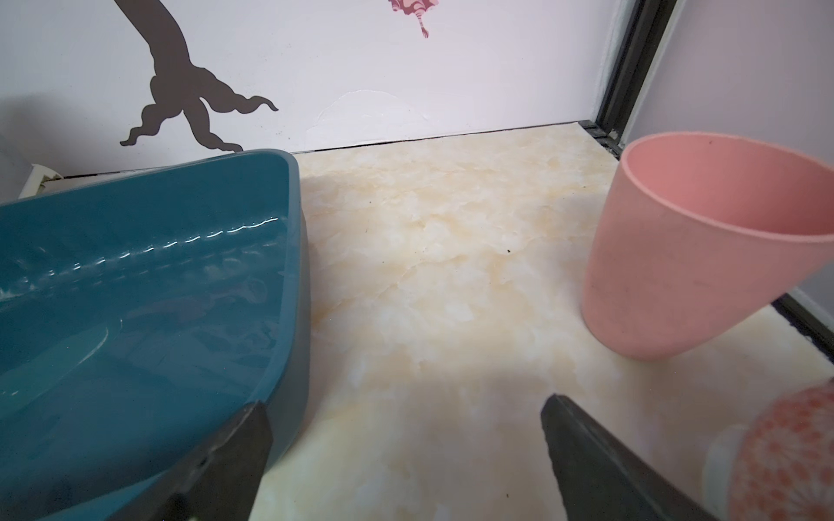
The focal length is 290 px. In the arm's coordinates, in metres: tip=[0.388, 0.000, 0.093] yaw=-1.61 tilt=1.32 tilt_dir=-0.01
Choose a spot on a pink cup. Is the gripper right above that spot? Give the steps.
Pink cup: pixel (716, 226)
Going straight down, the gripper lands at: (424, 488)
Gap right in the picture ≈ 0.119 m
Gap up in the picture ≈ 0.052 m
Picture right, in the arm's axes = (cos(yaw), sin(yaw)) = (cos(-1.61), sin(-1.61)) = (-0.039, -0.999)
Picture up, in the arm's axes = (-sin(yaw), cos(yaw)) = (0.999, -0.039)
Move = gap right × picture right + gap up × picture up = 0.119 × (-0.039, -0.999) + 0.052 × (0.999, -0.039) = (0.047, -0.121) m
New position = tip + move = (0.388, 0.000) + (0.047, -0.121) = (0.435, -0.121) m
Length of the move = √(0.047² + (-0.121)²) = 0.130 m
Lined up (within 0.02 m)? 0.130 ≥ 0.02, so no
